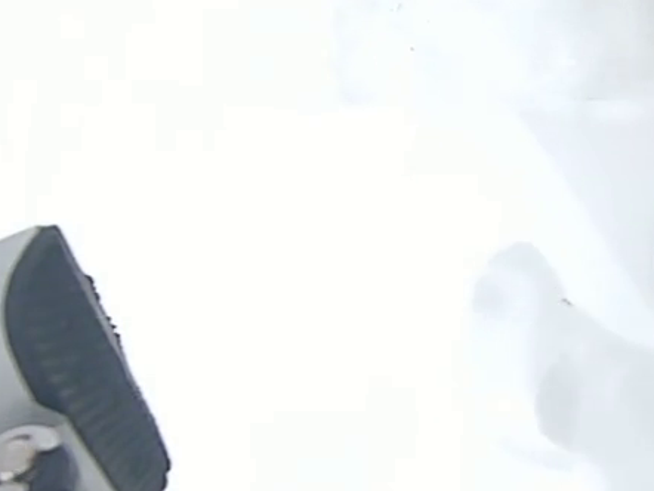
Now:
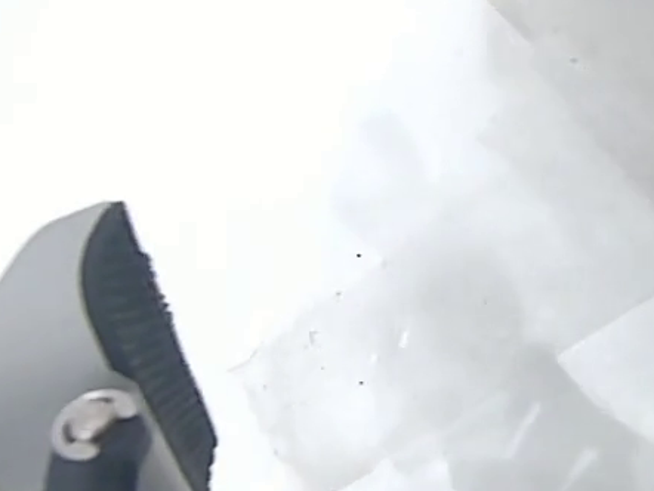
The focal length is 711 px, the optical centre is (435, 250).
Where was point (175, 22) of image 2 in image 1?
out of view
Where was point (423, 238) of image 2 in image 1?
out of view
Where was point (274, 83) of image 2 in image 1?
out of view
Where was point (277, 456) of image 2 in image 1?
[458, 113]
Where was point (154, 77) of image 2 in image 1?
out of view
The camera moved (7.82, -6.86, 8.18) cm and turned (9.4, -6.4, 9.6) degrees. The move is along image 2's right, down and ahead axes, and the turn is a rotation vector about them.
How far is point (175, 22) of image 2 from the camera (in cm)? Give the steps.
In image 1: out of view, so can't triangulate
Depth by eye: about 22.4 cm
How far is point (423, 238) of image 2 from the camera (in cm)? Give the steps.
In image 1: out of view, so can't triangulate
Depth by eye: about 18.6 cm
